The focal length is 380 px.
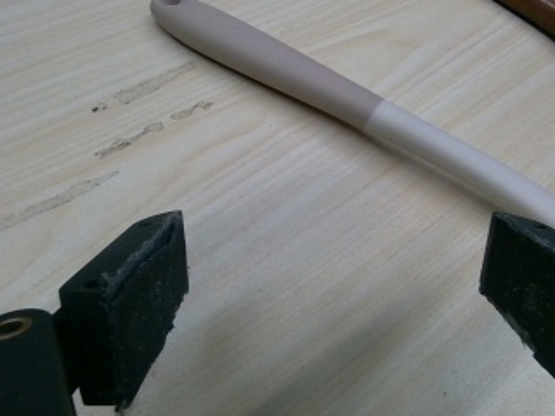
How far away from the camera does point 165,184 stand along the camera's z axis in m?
0.148

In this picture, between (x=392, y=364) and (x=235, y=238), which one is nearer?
(x=392, y=364)

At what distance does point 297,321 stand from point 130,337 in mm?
63

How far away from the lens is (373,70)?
18.1cm

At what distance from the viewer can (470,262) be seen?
5.18 inches

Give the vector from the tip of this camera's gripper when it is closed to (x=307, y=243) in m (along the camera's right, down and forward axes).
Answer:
(-0.006, 0.005, 0.023)

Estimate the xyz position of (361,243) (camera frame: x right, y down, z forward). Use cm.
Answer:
(3.1, 1.3, 13.6)

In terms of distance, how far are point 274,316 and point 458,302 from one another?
0.206 feet

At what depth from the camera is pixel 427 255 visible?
5.23 inches

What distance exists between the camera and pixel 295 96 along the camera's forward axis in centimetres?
16.5

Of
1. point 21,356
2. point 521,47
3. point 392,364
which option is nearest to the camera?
point 21,356

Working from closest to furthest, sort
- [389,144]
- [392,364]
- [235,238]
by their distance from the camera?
[392,364], [235,238], [389,144]

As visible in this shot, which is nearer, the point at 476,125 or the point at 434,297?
the point at 434,297

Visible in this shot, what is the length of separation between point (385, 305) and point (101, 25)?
190 mm

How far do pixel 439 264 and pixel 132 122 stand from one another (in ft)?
0.445

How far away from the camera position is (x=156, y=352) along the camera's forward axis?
0.080m

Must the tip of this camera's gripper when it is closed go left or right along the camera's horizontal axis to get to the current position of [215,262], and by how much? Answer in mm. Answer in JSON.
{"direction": "left", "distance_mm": 38}

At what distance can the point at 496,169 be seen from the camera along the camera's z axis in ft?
0.444

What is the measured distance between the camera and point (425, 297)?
126mm

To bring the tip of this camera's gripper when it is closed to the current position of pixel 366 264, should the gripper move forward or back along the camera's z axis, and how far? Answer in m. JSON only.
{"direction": "forward", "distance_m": 0.019}

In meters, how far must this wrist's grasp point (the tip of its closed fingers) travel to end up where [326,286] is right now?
0.025

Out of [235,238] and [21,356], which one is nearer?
[21,356]

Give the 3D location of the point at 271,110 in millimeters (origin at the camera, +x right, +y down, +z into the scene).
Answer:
(-2, -43, 167)

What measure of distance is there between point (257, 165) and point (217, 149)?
0.060 feet

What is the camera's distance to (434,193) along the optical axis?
0.480 ft

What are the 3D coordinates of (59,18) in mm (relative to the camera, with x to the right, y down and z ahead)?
(-110, -96, 197)

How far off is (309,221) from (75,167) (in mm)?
94
